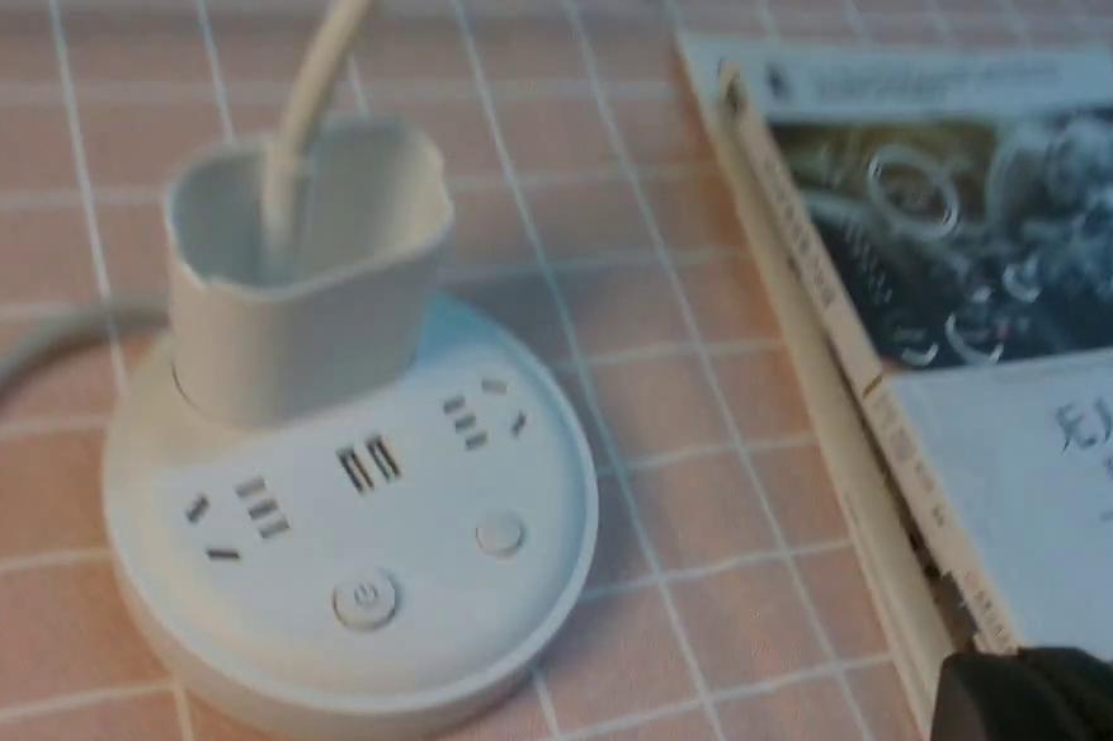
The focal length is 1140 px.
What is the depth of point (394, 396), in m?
0.33
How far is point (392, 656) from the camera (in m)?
0.29
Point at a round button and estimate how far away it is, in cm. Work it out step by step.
Position in the image: (366, 596)
Opposite edges: (335, 612), (396, 592)
Span in the image = sqrt((396 - 335)^2 + (612 - 592)^2) = 64 px
Physical span: about 1.6 cm
Depth = focal length * physical span / span in the image = 1140 * 1.6 / 64 = 28.5 cm
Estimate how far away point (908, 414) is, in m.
0.34
